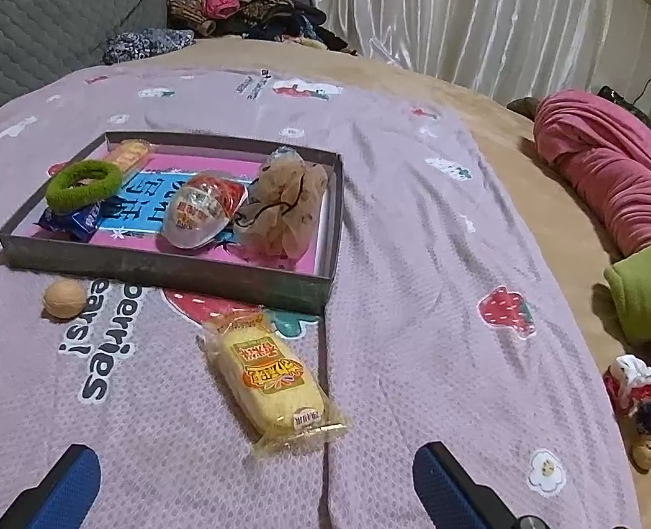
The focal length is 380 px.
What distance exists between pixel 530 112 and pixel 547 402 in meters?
1.599

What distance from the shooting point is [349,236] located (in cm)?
36.5

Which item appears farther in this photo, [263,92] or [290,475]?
[263,92]

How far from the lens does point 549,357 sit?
0.962 feet

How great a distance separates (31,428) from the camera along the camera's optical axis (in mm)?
155

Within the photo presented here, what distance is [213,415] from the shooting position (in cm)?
19.4

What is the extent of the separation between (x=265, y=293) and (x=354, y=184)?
0.216m

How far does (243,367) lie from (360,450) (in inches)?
3.18

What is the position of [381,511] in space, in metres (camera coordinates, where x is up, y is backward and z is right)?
(-0.125, -0.167, 0.034)

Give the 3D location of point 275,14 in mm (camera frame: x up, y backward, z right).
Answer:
(1250, -1581, -178)

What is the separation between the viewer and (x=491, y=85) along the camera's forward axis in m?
2.338

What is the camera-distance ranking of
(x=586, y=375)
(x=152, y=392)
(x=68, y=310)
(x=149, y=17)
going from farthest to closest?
(x=149, y=17)
(x=586, y=375)
(x=68, y=310)
(x=152, y=392)

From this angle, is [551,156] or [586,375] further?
[551,156]

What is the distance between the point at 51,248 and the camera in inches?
10.10

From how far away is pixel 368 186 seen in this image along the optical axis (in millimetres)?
448

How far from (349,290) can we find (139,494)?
21.3 centimetres

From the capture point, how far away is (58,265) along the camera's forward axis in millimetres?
266

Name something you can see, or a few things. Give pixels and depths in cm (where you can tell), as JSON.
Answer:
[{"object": "beige mesh puff", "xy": [288, 201]}, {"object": "wrapped toy egg", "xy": [204, 210], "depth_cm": 29.0}, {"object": "yellow cake pack", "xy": [272, 387], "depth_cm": 19.0}, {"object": "green hair tie", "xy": [81, 185]}, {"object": "walnut", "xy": [64, 298], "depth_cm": 22.3}, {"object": "small doll", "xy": [645, 406]}]
